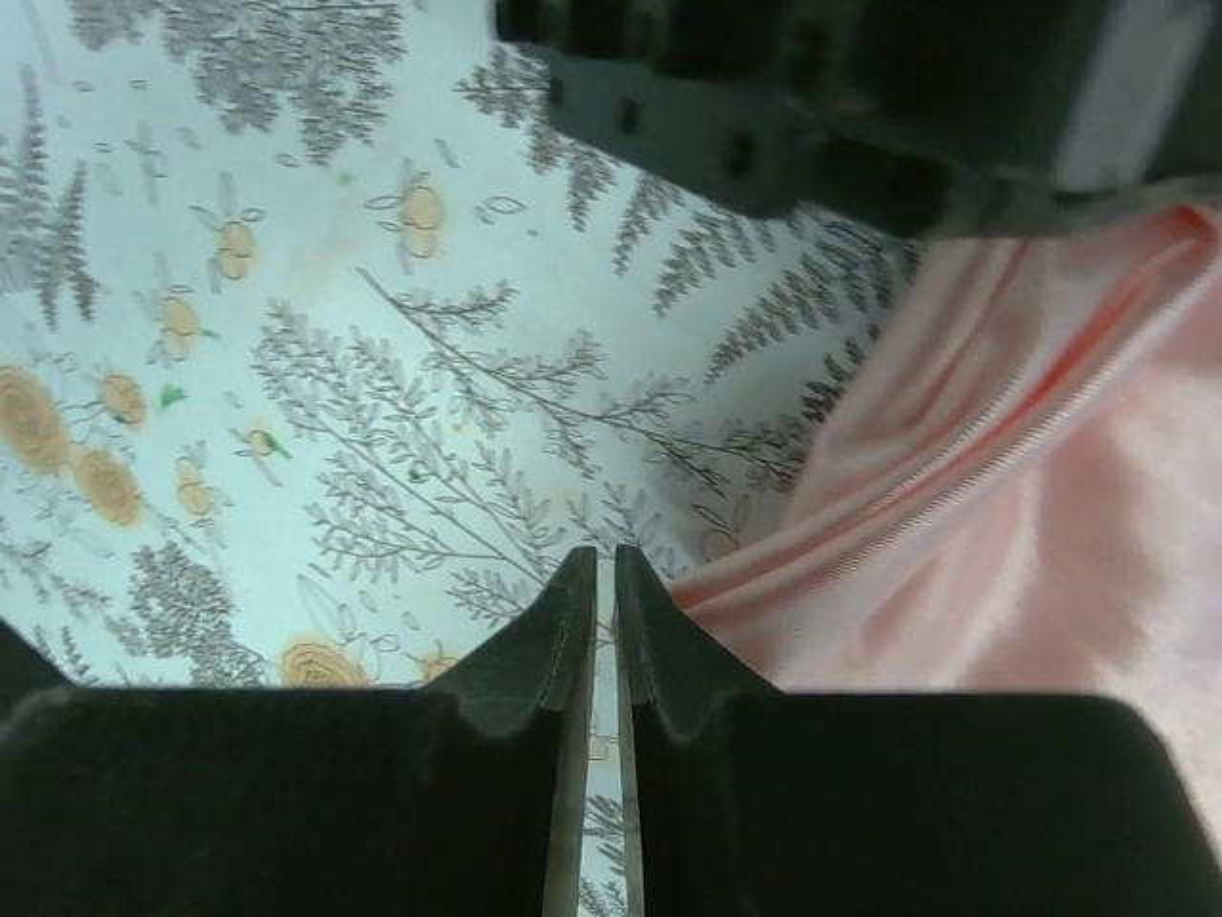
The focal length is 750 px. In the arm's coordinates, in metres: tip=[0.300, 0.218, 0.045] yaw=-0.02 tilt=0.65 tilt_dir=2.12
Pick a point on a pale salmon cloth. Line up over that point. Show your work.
Pale salmon cloth: at (1003, 520)
Where the gripper would land: (658, 506)
Offset right in the picture ≈ 0.072 m
Offset up in the picture ≈ 0.009 m
Picture right, in the arm's axes = (cos(yaw), sin(yaw)) = (cos(-0.02), sin(-0.02)) = (1.000, -0.020)
Picture up, in the arm's axes = (-sin(yaw), cos(yaw)) = (0.020, 1.000)
Move = offset right * picture right + offset up * picture up = 0.072 * (1.000, -0.020) + 0.009 * (0.020, 1.000) = (0.072, 0.008) m
Goal = tip + move = (0.300, 0.218) + (0.072, 0.008) = (0.372, 0.226) m
Distance to move = sqrt(0.072^2 + 0.008^2) = 0.072 m
Lined up to begin with (within 0.02 m)? 0.072 >= 0.02, so no
